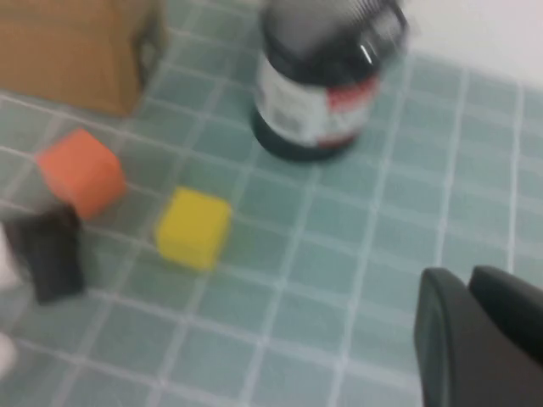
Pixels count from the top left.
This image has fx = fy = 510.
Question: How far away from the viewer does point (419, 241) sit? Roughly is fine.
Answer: Around 41 cm

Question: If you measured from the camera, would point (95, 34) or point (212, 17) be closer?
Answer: Point (95, 34)

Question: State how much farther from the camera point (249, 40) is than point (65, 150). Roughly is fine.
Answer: Around 19 cm

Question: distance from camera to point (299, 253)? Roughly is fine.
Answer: Around 39 cm

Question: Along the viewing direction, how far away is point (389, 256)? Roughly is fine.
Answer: Around 39 cm

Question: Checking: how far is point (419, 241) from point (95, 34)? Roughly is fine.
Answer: Around 30 cm

